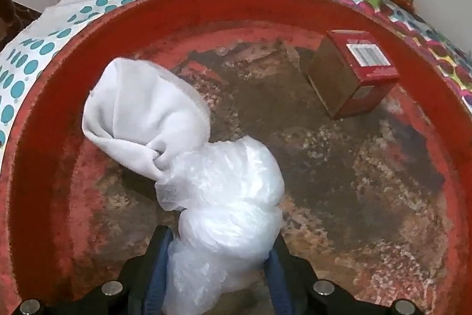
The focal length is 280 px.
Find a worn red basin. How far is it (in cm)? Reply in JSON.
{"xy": [392, 208], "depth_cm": 16.0}
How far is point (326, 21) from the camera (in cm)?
21.5
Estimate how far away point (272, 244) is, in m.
0.104
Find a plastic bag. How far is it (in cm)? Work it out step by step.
Pixel: (226, 185)
Edge pixels: (216, 142), (226, 292)
Size in pixels = sqrt((226 - 216)^2 + (292 - 142)^2) = 150 px
True size: about 6.0 cm
Depth = focal length * true size / size in pixels = 280 * 6.0 / 150 = 11.2 cm
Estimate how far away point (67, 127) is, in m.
0.149
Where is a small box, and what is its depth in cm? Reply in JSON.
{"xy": [349, 71], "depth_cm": 15.3}
